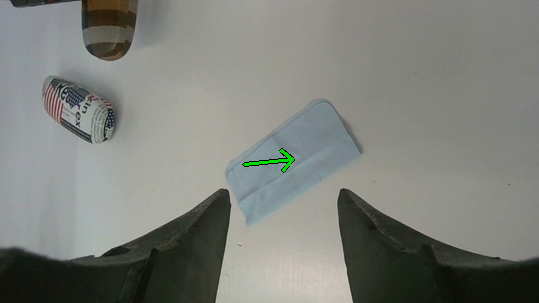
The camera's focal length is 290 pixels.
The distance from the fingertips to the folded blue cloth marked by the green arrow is 13.0 cm.
